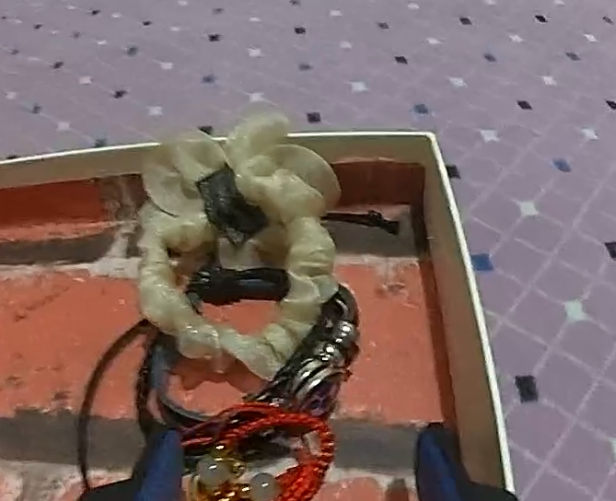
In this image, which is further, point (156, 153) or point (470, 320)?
point (156, 153)

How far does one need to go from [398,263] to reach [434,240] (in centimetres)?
1.5

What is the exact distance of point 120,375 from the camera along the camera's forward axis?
167 mm

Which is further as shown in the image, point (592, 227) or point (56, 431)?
point (592, 227)

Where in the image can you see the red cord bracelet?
(285, 459)

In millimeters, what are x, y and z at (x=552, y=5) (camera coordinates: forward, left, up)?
(359, -176, 180)

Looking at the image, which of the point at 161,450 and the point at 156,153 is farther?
the point at 156,153

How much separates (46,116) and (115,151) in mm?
130

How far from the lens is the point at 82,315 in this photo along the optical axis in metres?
0.19

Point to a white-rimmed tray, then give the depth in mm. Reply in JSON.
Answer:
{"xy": [465, 302], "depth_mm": 146}

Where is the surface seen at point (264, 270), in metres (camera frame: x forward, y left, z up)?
(0.184, 0.014, -0.006)

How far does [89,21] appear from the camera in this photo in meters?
0.39

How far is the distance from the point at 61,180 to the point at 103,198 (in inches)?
0.74

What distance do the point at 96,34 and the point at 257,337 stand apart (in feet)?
1.03

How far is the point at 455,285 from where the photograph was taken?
0.16 m

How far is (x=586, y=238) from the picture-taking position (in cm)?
19.7

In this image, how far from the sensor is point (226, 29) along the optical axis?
0.35m

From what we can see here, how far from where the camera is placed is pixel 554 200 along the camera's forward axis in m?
0.21

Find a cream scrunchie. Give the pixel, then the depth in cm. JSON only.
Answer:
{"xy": [239, 265], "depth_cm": 18.6}

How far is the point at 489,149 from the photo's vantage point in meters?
0.24
